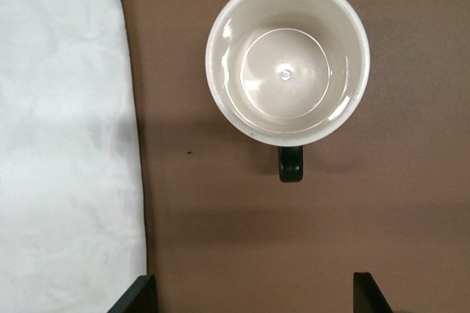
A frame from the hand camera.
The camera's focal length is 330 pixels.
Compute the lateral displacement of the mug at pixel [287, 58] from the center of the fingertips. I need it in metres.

0.020 to the right

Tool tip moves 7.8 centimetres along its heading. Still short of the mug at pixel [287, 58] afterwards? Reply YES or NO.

YES

